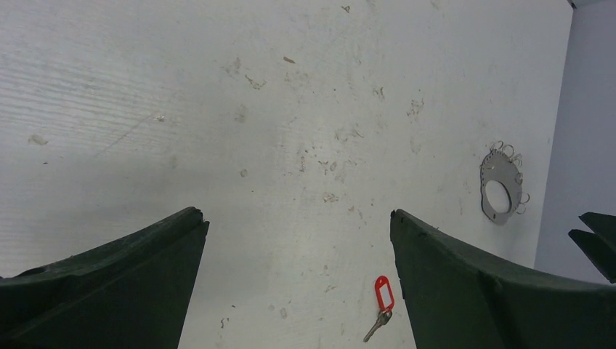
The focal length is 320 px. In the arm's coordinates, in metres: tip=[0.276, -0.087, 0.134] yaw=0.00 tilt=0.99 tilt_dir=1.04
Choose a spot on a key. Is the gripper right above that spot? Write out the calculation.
Key: pixel (383, 318)
Going straight down, the gripper lands at: (205, 188)
Error right in the image: about 0.224 m
Error up in the image: about -0.180 m
Image right, in the arm's axes = (cos(yaw), sin(yaw)) = (cos(0.00), sin(0.00)) = (1.000, 0.000)
Image up, in the arm's axes = (-sin(yaw), cos(yaw)) = (0.000, 1.000)
Move = error right * image right + error up * image up = 0.224 * (1.000, 0.000) + (-0.180) * (0.000, 1.000) = (0.224, -0.180) m
Goal = tip + move = (0.276, -0.087) + (0.224, -0.180) = (0.500, -0.267) m
Length of the move = sqrt(0.224^2 + (-0.180)^2) = 0.287 m
Lined up (within 0.02 m)? 0.287 >= 0.02, so no
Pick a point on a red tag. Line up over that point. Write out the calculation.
Red tag: pixel (381, 285)
Going straight down, the gripper lands at: (205, 188)
Error right in the image: about 0.217 m
Error up in the image: about -0.135 m
Image right, in the arm's axes = (cos(yaw), sin(yaw)) = (cos(0.00), sin(0.00)) = (1.000, 0.000)
Image up, in the arm's axes = (-sin(yaw), cos(yaw)) = (0.000, 1.000)
Move = error right * image right + error up * image up = 0.217 * (1.000, 0.000) + (-0.135) * (0.000, 1.000) = (0.217, -0.135) m
Goal = tip + move = (0.276, -0.087) + (0.217, -0.135) = (0.493, -0.222) m
Length of the move = sqrt(0.217^2 + (-0.135)^2) = 0.256 m
Lined up to begin with (within 0.02 m)? 0.256 >= 0.02, so no
